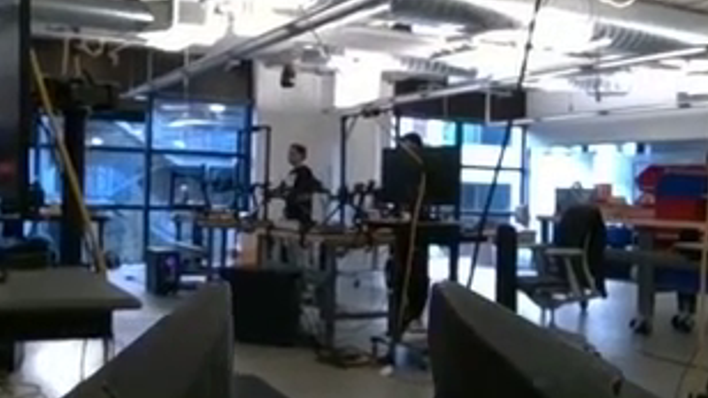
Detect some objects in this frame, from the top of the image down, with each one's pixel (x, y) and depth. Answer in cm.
- black monitor: [403, 169]; 467.0 cm
- blue storage bin: [672, 185]; 437.0 cm
- red storage bin: [665, 208]; 436.1 cm
- black desk: [449, 235]; 461.5 cm
- black office chair: [571, 268]; 471.9 cm

